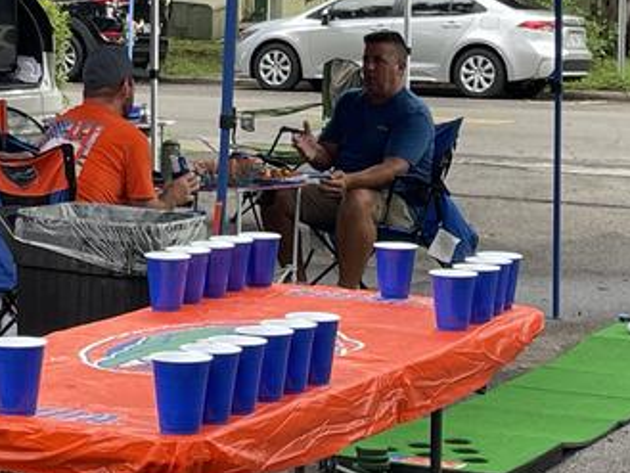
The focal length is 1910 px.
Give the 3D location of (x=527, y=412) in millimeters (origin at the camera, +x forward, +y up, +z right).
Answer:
(7462, -671, 808)

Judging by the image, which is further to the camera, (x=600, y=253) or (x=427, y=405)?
(x=600, y=253)

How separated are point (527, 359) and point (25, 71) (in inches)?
161

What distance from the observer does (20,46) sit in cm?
1145

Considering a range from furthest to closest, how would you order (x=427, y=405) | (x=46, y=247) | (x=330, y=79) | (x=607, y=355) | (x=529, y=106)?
(x=529, y=106) → (x=330, y=79) → (x=607, y=355) → (x=46, y=247) → (x=427, y=405)

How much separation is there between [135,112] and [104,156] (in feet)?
10.9

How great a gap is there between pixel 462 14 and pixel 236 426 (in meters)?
20.6

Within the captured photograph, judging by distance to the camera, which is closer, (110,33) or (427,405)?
(427,405)

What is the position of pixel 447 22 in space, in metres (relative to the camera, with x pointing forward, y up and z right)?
(24.04, 2.69, 1.65)

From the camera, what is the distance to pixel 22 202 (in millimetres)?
7639

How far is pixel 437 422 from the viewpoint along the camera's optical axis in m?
5.05

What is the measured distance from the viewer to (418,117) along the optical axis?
8848mm

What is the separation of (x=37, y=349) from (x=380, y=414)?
920mm

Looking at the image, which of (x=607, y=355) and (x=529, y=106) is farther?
(x=529, y=106)

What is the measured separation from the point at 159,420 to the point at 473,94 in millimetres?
20608

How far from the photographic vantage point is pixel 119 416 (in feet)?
12.7

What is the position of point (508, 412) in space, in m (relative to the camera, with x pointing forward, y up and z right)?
(7.45, -0.67, 0.73)

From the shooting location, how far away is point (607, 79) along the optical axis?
2584 centimetres

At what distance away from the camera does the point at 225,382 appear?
377 cm

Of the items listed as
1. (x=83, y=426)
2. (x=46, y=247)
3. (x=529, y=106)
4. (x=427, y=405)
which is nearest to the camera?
(x=83, y=426)

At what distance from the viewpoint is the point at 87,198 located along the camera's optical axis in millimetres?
7284

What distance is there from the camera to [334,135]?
916 cm

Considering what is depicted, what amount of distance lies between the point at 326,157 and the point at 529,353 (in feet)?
4.37
